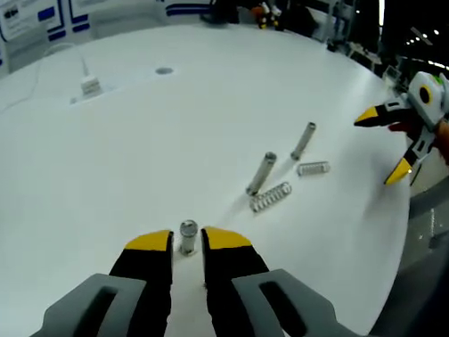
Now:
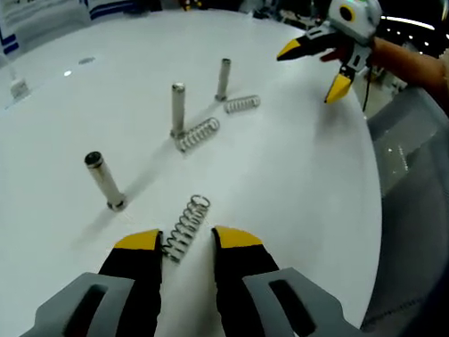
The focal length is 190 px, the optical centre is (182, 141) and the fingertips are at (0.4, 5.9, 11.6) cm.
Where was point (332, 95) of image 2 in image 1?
[392, 179]
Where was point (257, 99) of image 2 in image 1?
[326, 165]
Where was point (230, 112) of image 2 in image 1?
[301, 175]
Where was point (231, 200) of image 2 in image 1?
[284, 259]
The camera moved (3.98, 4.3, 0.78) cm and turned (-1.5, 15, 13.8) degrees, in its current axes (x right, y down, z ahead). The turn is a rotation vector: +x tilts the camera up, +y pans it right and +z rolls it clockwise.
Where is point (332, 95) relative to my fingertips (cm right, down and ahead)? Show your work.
Same point in image 1: (392, 179)
Lens distortion: too large to triangulate
Depth ≈ 17.4 cm
Right of the camera ≈ 18.4 cm
Down from the camera ≈ -5.7 cm
Offset = (right, down, depth) − fingertips = (18.4, -5.7, 17.4) − (0.4, 5.9, 11.6) = (18.0, -11.6, 5.8) cm
Is that point where the fingertips would close? no
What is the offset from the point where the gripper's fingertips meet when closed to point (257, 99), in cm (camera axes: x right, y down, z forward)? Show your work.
Same point in image 1: (326, 165)
Lens distortion: noticeable, but triangulation still works here
Corrected for the turn = (326, 165) rotated by (1.5, -15, -13.8) degrees = (260, 132)
Parallax in y = 132 − 99 = 33 px
Pixels from centre = 132 − 141 = -9 px
Depth = (focal length × move down − pixels from centre × move ahead) ÷ parallax = (190 × 4.3 − (-9) × 0.78) ÷ 33 = (817 − (-7.02)) ÷ 33 = 824.02 ÷ 33 = 25.0 cm
Right of the camera ≈ 10.5 cm
Down from the camera ≈ -6.0 cm
Offset = (right, down, depth) − fingertips = (10.5, -6.0, 25.0) − (0.4, 5.9, 11.6) = (10.1, -11.9, 13.4) cm
Is that point where the fingertips would close? no
